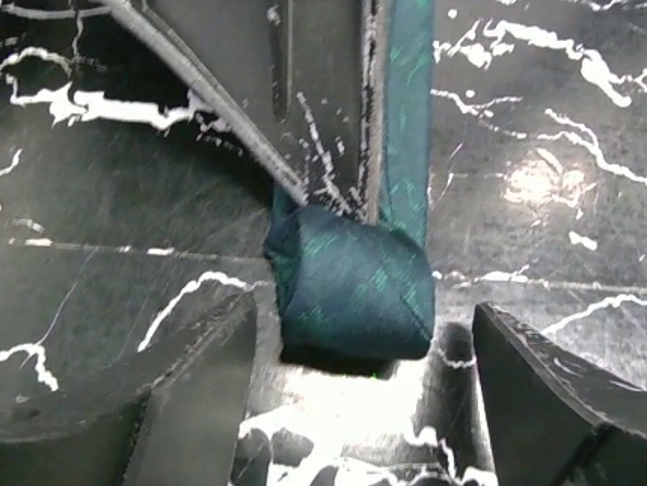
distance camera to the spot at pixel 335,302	12.7 cm
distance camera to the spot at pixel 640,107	18.6 cm
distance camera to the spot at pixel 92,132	17.2 cm
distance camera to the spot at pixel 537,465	9.6 cm
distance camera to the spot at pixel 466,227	16.8 cm
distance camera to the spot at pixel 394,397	15.0 cm
